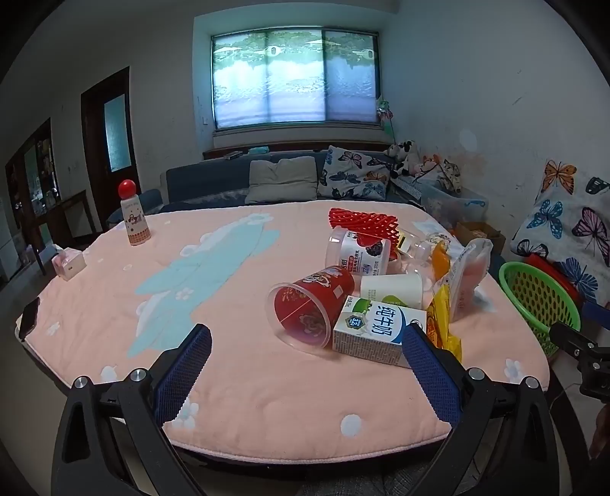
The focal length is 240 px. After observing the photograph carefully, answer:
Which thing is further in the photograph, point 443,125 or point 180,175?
point 180,175

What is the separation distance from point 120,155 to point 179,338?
10.193 feet

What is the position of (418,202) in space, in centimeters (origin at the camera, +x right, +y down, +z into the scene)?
(82.4, -41.3, 152.0)

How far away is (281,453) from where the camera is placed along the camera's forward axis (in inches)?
6.61

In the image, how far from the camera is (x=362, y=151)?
6.882 feet

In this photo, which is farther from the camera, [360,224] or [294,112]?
[294,112]

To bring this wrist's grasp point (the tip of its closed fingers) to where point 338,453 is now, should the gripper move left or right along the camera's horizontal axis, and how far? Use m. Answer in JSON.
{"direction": "right", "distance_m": 0.033}

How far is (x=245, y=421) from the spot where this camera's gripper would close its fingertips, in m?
0.16

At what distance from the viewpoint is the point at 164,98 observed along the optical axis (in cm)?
162.1

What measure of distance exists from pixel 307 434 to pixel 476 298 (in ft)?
1.17

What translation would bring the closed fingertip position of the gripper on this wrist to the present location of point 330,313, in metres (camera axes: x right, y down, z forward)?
(0.030, 0.026, 0.129)

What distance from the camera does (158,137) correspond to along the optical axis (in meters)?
1.82

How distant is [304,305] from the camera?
1.058 feet

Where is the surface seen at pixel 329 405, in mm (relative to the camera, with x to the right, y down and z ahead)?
(26, 154, 212)

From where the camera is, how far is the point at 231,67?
205.1 cm

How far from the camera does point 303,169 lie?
192.8 cm

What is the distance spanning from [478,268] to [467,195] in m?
1.36

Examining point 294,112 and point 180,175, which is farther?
point 294,112

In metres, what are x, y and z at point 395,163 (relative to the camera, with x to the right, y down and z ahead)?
(0.864, -0.906, 1.975)

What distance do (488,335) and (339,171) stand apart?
73.21 inches

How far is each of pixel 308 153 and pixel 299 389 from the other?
2091 millimetres

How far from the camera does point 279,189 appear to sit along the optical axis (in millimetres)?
1879

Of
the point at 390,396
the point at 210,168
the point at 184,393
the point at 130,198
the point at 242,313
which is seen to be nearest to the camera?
the point at 184,393

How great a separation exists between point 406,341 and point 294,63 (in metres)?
3.12

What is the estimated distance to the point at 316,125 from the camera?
2439 mm

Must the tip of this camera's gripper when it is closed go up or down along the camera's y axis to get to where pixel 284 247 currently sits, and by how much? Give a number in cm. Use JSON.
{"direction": "up", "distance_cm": 6.1}

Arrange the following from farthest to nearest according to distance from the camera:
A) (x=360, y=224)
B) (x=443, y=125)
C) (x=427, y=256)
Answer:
(x=443, y=125) > (x=427, y=256) > (x=360, y=224)
